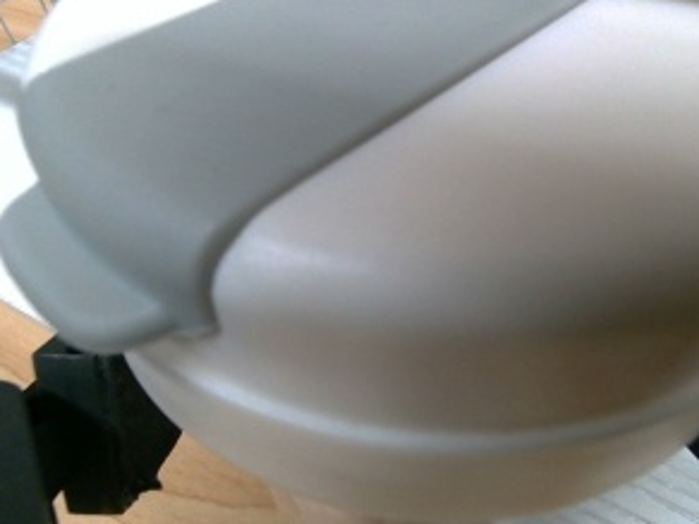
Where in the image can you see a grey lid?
[444,214]

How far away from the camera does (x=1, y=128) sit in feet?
0.81

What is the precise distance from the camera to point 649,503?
0.12 meters

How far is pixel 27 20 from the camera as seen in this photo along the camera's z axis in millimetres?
350

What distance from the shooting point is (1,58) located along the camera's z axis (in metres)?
0.29

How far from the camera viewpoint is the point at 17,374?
0.18m

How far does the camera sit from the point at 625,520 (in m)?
0.12
